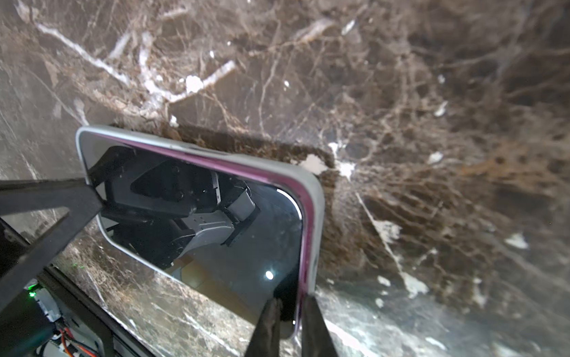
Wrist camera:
Work out how far the spot at pixel (242, 254) is from the spot at pixel (107, 54).
A. 525mm
B. 251mm
C. 120mm
C
Quick check: how far is the spot at pixel (247, 298) from the spot at pixel (82, 136)?
A. 126mm
B. 68mm
A
Estimate how far from the lens the spot at pixel (242, 254) is.
A. 984mm
B. 104mm
C. 465mm
D. 220mm
B
Could you work out the distance between the spot at pixel (146, 315) and the spot at pixel (504, 269)?
A. 1400mm
B. 773mm
C. 235mm
D. 427mm
C
I'd like the distance from the camera to the spot at pixel (107, 54).
A. 507mm
B. 249mm
C. 123mm
C
Does the spot at pixel (504, 269) sit beyond the 200mm mark from the camera?
A. Yes
B. No
B
If I'm looking through this camera, how far away is the spot at pixel (146, 315)?
A. 193mm
B. 354mm
C. 651mm
D. 105mm
A
Depth to the spot at pixel (211, 289), please.
A. 29mm
B. 125mm
C. 60mm
D. 14mm
B
